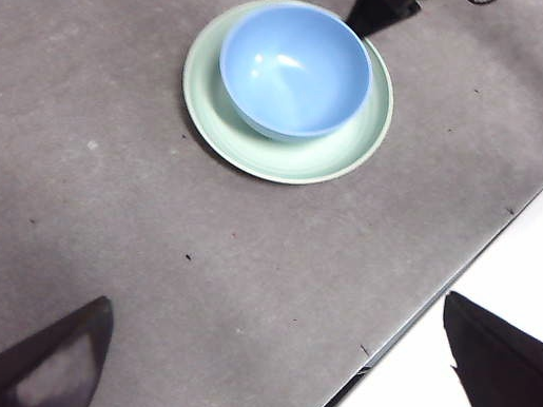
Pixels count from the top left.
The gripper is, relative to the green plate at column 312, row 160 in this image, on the left.
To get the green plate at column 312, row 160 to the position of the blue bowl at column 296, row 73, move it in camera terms 1.3 cm to the left, 9.5 cm up and 5.0 cm forward.
